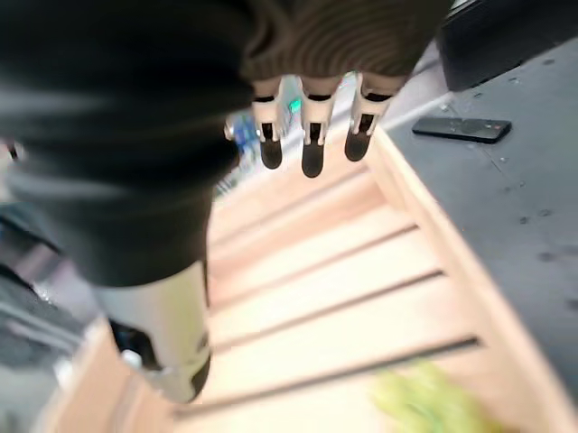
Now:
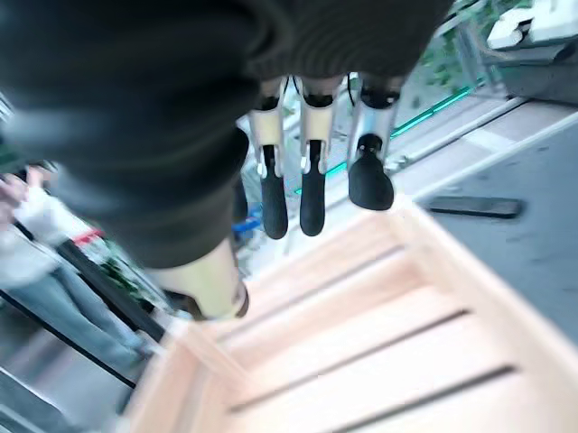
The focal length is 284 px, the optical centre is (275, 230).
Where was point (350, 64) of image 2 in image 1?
on the gripper
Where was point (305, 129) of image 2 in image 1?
moved
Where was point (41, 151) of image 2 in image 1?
on the gripper
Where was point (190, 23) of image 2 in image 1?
on the gripper
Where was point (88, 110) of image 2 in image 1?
on the gripper
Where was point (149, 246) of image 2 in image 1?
on the gripper
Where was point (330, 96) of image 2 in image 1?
on the gripper
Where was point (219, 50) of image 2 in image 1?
on the gripper
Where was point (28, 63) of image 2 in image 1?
on the gripper
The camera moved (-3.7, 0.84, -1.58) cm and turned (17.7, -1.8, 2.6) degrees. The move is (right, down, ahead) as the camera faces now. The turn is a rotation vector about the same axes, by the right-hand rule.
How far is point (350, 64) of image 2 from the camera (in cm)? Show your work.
Same point in image 1: it moves with the camera, so can't triangulate
Depth by eye ≈ 7.3 cm
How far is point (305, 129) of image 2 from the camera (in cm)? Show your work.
Same point in image 1: it moved, so can't triangulate
Depth by eye ≈ 14.5 cm
